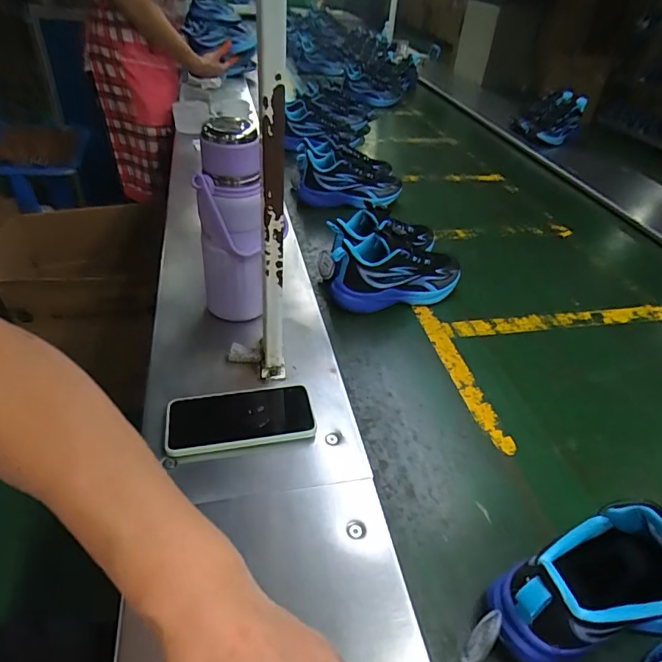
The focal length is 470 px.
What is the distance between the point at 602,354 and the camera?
712 millimetres

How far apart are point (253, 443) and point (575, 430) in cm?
39.8

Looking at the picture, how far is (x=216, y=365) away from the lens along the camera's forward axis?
2.016 feet

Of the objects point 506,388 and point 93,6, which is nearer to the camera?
point 506,388

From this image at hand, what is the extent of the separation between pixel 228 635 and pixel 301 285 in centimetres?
58.2

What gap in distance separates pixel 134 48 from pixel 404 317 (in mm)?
986

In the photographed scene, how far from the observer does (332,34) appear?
2344mm

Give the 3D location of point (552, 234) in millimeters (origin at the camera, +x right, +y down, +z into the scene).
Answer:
(475, -208, 1017)

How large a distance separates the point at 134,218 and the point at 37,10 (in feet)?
2.919

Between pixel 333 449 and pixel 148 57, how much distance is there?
3.656ft

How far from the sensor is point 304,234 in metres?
0.968

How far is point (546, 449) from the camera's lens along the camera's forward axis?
1.863ft

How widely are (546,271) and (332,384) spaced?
0.718 metres

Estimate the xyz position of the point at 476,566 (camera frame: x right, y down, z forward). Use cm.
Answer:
(14.0, 22.7, 45.5)

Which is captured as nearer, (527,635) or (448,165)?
(527,635)

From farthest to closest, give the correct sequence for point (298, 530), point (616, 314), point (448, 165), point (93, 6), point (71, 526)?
1. point (448, 165)
2. point (93, 6)
3. point (616, 314)
4. point (298, 530)
5. point (71, 526)

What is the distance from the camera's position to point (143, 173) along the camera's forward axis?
1376mm

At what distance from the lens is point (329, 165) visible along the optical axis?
100.9 cm

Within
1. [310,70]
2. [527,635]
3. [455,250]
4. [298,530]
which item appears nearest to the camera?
[527,635]

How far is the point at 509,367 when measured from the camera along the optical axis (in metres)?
0.693

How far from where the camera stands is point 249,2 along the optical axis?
2343mm

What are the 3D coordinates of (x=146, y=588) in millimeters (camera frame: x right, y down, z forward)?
(-88, 123, 225)

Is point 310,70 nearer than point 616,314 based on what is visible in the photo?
No
